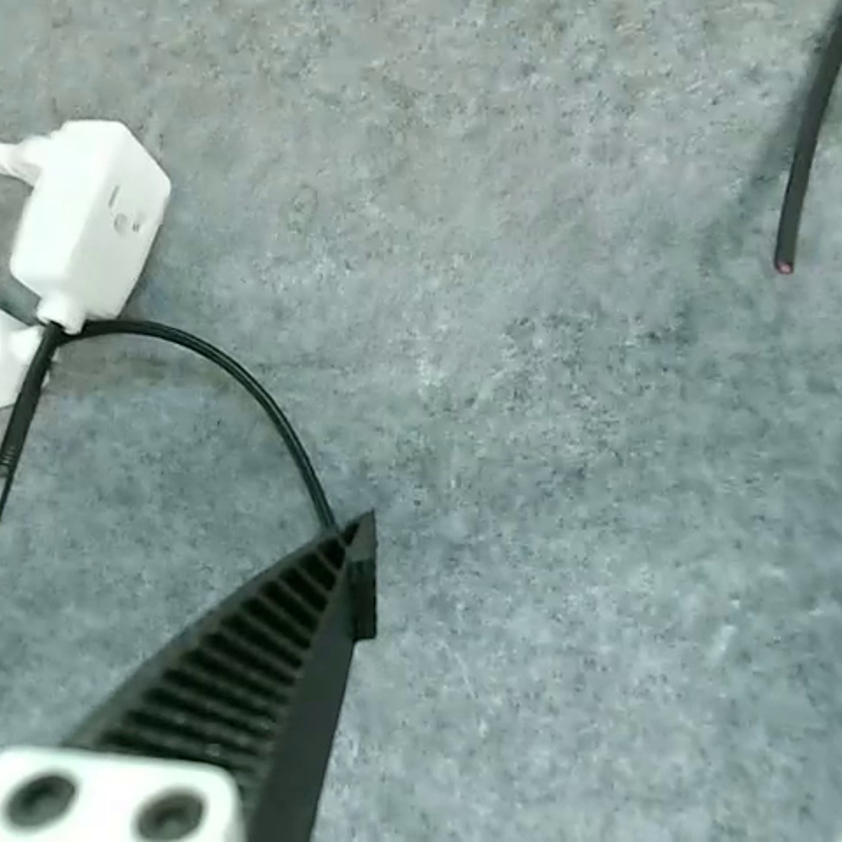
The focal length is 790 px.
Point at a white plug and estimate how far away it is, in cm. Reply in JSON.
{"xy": [93, 211], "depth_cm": 20.6}
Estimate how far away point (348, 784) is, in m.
0.18
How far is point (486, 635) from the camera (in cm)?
18.4
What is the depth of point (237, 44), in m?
0.24
